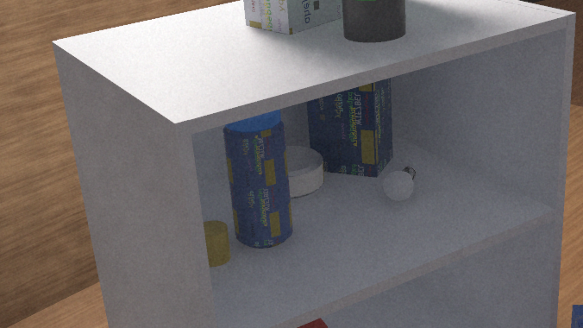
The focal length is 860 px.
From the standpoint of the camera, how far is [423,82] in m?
1.064

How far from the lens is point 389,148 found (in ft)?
3.496

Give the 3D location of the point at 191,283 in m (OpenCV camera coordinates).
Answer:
(-0.085, 0.101, 0.724)

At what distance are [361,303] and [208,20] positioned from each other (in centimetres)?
45.8

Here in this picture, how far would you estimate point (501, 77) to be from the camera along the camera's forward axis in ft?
3.090

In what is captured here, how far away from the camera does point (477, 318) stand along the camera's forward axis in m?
1.102

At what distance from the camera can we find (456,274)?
3.657 feet

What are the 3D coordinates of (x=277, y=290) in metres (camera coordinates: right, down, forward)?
(-0.014, 0.121, 0.820)

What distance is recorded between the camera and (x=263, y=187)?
0.862m

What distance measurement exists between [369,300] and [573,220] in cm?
39.9

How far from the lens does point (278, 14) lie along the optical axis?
0.855m

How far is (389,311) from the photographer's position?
1.147 meters

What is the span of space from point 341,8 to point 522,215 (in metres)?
0.293

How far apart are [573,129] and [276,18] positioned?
101.3 centimetres
